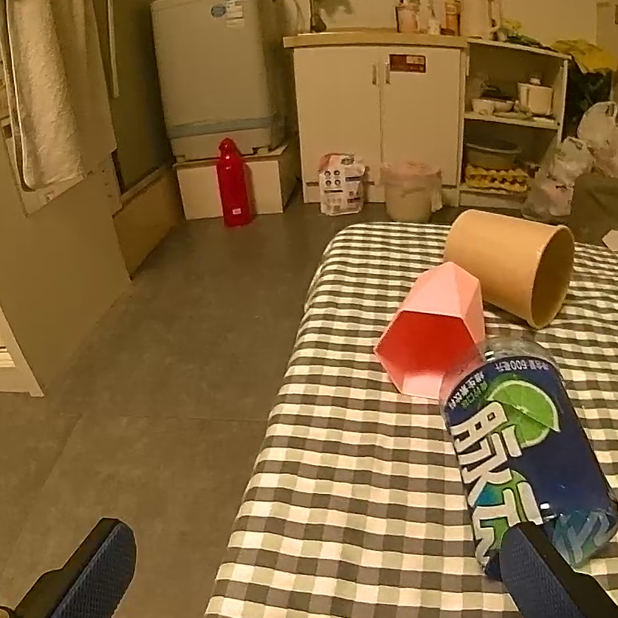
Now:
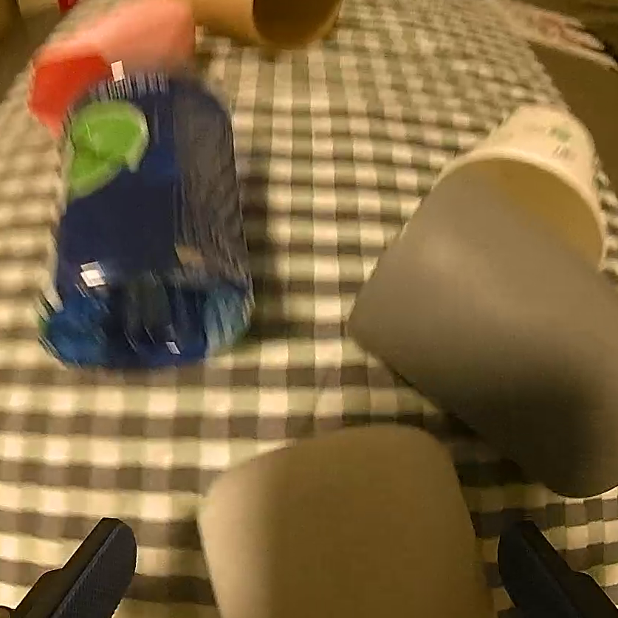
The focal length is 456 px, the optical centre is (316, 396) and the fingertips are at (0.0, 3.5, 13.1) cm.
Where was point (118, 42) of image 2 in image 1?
[467, 318]
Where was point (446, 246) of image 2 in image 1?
out of view
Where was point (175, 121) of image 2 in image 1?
[562, 396]
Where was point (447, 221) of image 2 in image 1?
out of view
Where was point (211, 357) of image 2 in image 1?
[575, 569]
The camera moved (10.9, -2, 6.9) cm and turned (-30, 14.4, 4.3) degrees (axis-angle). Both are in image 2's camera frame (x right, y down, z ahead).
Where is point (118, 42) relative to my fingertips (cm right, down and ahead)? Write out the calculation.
Same point in image 1: (467, 318)
Lens distortion: too large to triangulate
Depth by eye ≈ 14.2 cm
Right of the camera ≈ -8.8 cm
Down from the camera ≈ -15.8 cm
From the fingertips = (right, down, depth) - fingertips = (-8.8, -15.8, 14.2) - (0.0, 3.5, 13.1) = (-8.8, -19.3, 1.1) cm
Would the fingertips close on that exact spot? no
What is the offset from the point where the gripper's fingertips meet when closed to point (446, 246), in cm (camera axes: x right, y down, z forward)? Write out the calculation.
Same point in image 1: out of view, so can't triangulate
Depth by eye ≈ 11.2 cm
Right of the camera ≈ 3.4 cm
Down from the camera ≈ -3.9 cm
From the fingertips = (right, down, depth) - fingertips = (3.4, -3.9, 11.2) - (0.0, 3.5, 13.1) = (3.4, -7.4, -1.9) cm
Would the fingertips close on that exact spot? no
